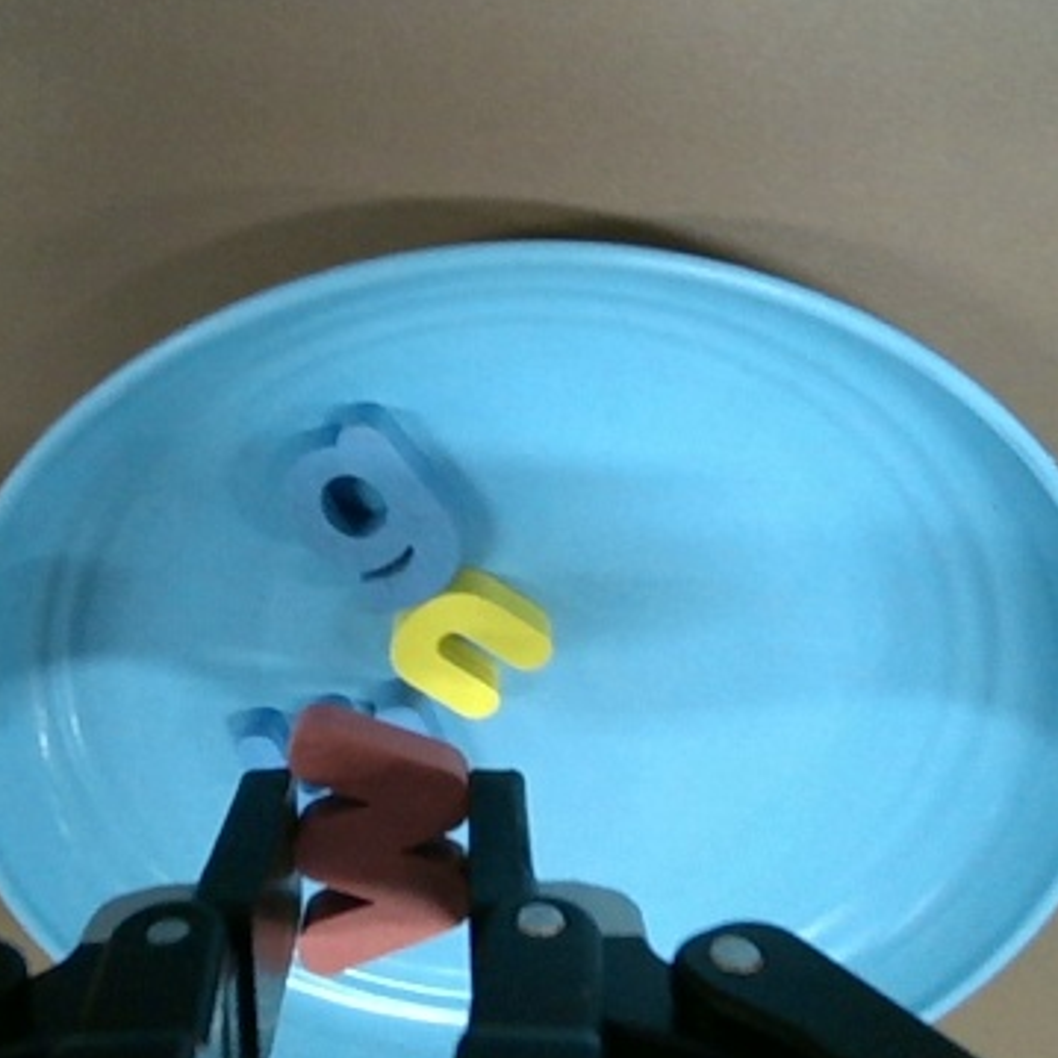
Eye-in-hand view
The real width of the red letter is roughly 1.9 cm.
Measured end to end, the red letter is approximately 3.1 cm.
